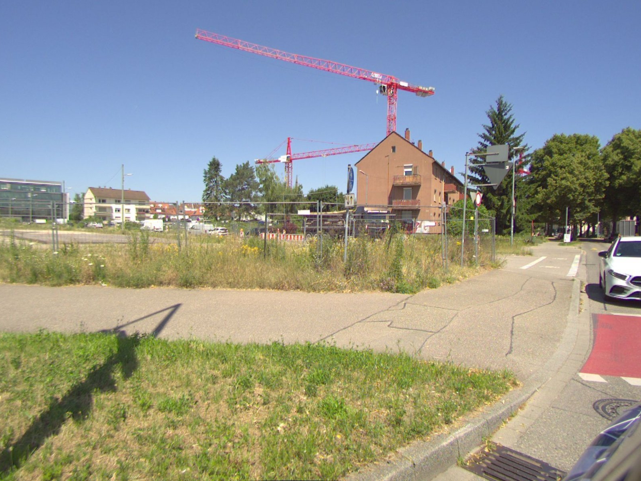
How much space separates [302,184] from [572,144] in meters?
45.5

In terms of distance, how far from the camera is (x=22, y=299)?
718 centimetres

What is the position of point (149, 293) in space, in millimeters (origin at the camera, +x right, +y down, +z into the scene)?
(-3538, 1046, 8012)

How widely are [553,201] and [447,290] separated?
62.4 m

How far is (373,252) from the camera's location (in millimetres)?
10128

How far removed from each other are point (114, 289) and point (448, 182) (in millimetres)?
52958

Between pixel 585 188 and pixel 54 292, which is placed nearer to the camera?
pixel 54 292

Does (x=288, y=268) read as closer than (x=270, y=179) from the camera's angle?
Yes

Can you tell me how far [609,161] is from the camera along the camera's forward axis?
63809 millimetres

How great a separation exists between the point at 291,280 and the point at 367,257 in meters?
2.26

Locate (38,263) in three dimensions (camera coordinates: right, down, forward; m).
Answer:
(-6.57, 0.53, 8.85)

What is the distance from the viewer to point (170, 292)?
820 cm

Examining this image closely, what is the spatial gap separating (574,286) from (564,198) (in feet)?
195

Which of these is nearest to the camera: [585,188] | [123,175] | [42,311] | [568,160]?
[42,311]

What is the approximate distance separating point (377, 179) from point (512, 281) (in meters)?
40.7

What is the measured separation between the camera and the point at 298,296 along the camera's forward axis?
320 inches

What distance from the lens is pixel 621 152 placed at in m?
63.3

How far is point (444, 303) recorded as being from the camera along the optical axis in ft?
26.4

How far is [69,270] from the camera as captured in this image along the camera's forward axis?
29.4ft

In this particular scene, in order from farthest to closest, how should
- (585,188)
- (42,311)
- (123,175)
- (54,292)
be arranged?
(585,188)
(123,175)
(54,292)
(42,311)

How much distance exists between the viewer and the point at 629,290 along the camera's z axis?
28.6 feet

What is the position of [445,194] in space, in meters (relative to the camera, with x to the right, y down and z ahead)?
(16.77, -6.01, 54.98)

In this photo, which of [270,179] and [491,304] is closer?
[491,304]
